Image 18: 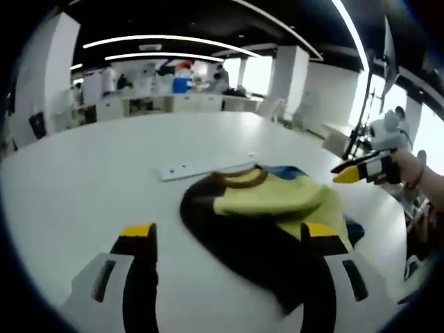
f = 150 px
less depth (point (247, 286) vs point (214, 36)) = point (247, 286)
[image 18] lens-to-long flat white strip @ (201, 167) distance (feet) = 1
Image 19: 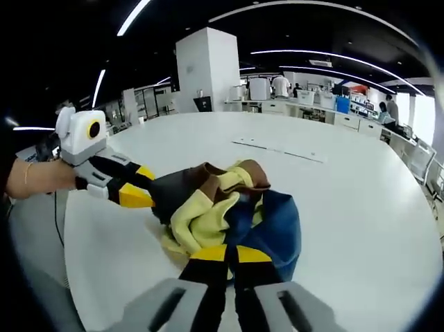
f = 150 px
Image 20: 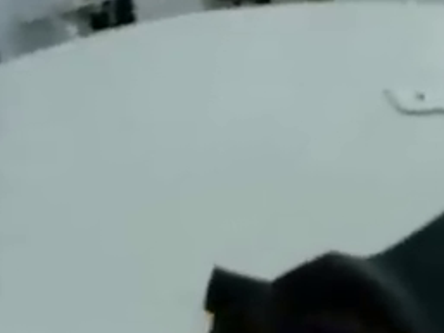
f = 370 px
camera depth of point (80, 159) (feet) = 1
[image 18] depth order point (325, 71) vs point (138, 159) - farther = point (325, 71)
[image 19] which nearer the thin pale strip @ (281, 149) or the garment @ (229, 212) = garment
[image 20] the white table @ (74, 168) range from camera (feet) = 1
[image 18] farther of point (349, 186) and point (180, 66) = point (180, 66)
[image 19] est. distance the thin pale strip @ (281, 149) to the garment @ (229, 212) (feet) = 1
